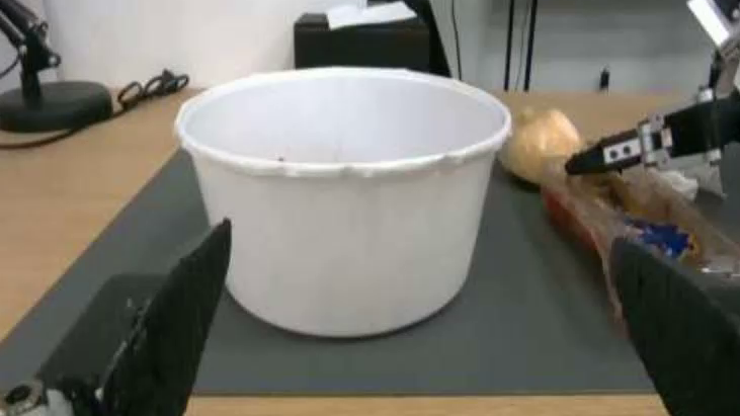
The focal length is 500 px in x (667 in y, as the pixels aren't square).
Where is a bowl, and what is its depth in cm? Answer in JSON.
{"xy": [345, 189], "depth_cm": 26.9}
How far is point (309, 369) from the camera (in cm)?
30.2
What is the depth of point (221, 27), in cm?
83.9
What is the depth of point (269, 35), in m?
0.848
